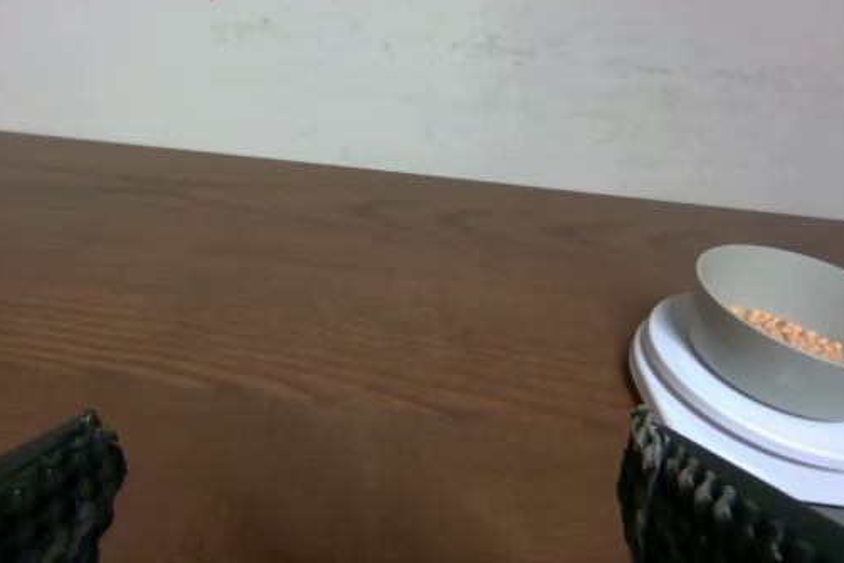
- depth to the scale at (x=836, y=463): 27.4 centimeters
- lateral correction for the bowl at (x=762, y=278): Right
- alignment offset from the gripper axis to the scale: Right by 23.4 centimeters, then down by 14.0 centimeters
- the bowl axial distance ahead of gripper: 23.8 centimeters
